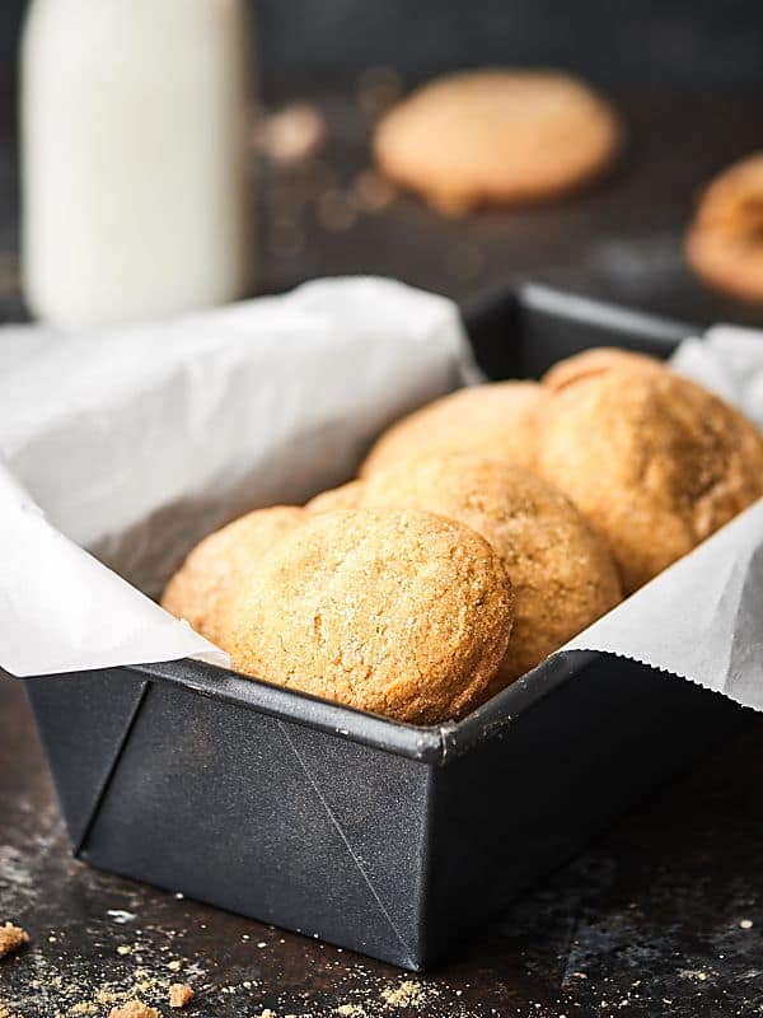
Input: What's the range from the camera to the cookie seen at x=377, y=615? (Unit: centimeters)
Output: about 63.0 centimeters
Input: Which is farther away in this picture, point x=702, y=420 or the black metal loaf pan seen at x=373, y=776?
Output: point x=702, y=420
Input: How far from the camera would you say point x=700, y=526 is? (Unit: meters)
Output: about 0.712 meters
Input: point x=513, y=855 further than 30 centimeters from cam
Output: yes
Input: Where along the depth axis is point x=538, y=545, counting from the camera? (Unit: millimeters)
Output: about 668 millimeters
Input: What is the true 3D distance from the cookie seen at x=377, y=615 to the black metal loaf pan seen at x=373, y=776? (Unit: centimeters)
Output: about 3.9 centimeters
